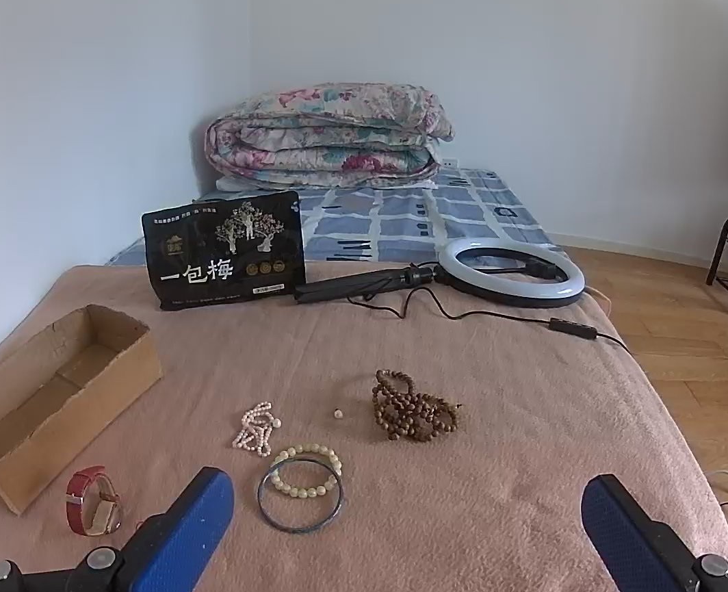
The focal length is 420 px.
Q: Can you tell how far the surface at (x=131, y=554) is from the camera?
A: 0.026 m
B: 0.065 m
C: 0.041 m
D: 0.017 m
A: B
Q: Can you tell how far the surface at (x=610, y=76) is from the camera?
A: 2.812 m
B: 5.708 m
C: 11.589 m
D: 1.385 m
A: D
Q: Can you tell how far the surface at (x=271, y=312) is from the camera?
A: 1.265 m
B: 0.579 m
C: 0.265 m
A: B
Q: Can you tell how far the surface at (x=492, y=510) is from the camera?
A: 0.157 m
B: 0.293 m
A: B
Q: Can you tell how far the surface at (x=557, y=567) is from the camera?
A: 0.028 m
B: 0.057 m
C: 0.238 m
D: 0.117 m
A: C
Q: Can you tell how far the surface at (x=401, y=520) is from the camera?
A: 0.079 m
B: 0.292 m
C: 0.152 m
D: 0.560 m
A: B
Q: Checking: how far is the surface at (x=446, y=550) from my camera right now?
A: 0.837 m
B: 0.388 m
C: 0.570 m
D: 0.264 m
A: D
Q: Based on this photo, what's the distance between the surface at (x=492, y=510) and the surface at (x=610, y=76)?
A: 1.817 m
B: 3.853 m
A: A
